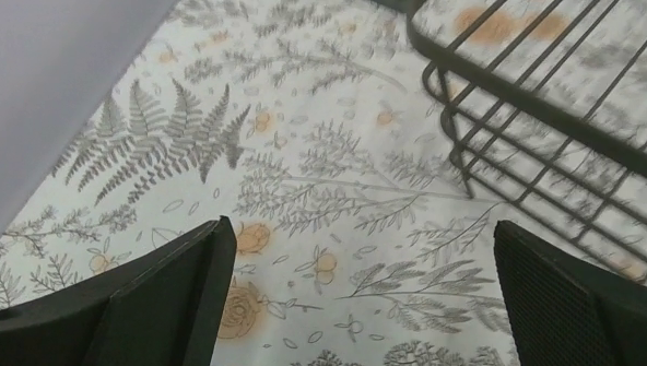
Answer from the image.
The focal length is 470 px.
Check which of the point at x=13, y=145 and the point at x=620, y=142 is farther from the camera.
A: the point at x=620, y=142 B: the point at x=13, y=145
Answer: B
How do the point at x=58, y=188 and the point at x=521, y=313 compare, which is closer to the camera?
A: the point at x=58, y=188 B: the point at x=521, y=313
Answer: B
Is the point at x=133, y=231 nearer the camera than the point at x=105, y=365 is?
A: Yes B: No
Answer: B
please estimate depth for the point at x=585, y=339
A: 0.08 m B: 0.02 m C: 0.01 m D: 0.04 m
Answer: A
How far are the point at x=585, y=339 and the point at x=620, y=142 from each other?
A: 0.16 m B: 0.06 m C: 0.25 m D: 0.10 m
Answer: B
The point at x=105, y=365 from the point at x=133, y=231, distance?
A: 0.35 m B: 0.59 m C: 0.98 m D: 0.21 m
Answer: D
